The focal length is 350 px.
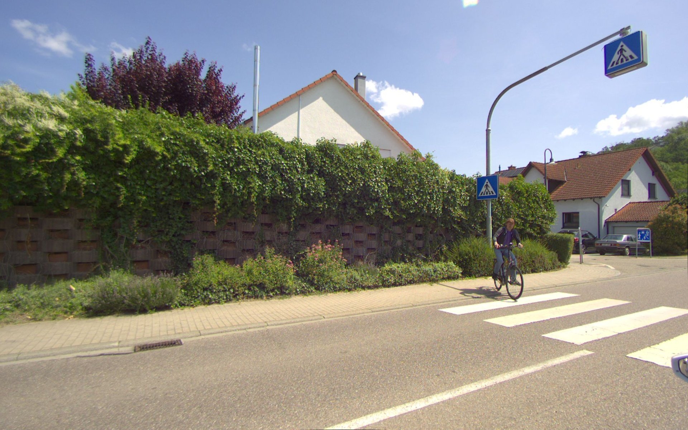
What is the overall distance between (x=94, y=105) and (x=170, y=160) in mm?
1574

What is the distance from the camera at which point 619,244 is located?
2335cm

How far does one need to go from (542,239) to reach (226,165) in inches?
497

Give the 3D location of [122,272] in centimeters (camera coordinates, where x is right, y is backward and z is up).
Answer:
(-439, -691, -103)

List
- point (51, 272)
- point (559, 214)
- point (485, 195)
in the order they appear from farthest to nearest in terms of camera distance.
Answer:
1. point (559, 214)
2. point (485, 195)
3. point (51, 272)

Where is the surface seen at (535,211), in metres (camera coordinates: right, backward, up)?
(7.23, -13.51, 0.22)

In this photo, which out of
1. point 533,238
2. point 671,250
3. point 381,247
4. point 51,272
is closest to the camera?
point 51,272

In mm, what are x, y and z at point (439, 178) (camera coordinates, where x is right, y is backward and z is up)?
(2876, -10906, 1161)

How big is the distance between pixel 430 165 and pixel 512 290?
4.45m

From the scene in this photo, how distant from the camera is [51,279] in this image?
6472 millimetres

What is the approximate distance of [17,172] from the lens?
5819 millimetres

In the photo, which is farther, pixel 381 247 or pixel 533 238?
pixel 533 238

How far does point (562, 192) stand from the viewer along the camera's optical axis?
30.0 meters

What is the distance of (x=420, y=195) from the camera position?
10.3 metres

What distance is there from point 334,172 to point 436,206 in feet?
11.9

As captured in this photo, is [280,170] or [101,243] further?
[280,170]

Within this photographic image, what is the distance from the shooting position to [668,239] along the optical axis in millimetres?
21386

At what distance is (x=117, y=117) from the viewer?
661 cm

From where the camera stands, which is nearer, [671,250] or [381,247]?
[381,247]

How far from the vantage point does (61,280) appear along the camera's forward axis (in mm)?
6269

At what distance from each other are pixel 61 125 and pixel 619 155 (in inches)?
1465

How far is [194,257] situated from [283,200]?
243 cm

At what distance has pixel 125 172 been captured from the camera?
668 cm
